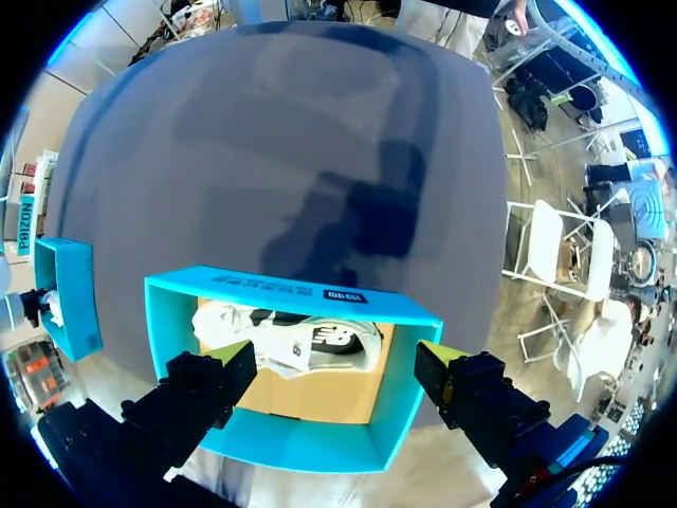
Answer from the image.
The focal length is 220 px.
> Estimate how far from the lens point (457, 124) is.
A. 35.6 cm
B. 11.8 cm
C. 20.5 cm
A
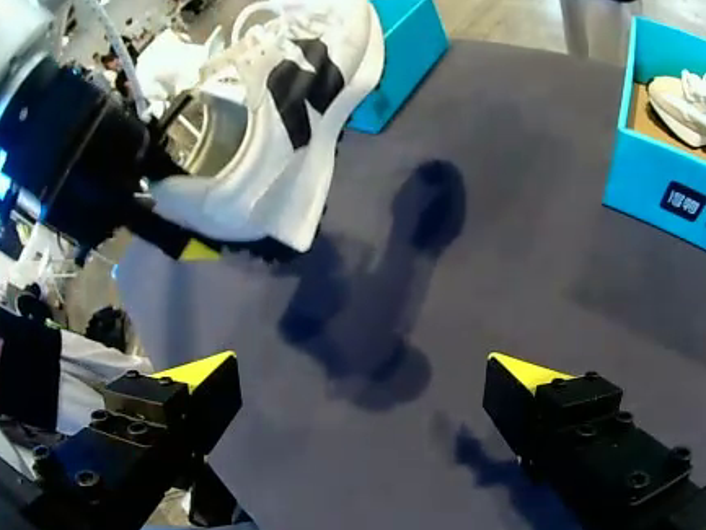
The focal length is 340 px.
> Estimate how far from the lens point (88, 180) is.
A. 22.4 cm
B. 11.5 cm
B
